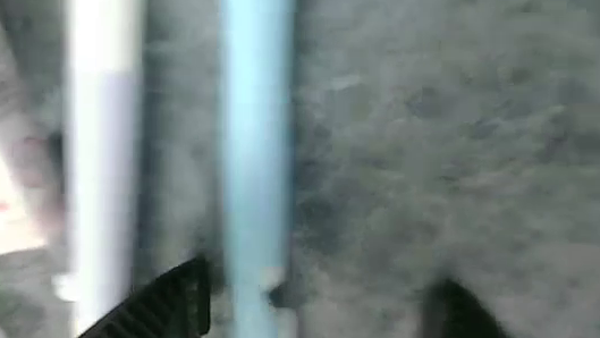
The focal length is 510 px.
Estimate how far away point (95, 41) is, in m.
0.091
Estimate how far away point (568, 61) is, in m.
0.089
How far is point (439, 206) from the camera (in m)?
0.104
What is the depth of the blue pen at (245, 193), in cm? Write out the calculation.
True size: about 1.4 cm
Edges: (222, 193), (290, 193)
Apparent size = 290 - 222 = 68 px
Depth = focal length * true size / apparent size = 510 * 1.4 / 68 = 10.5 cm
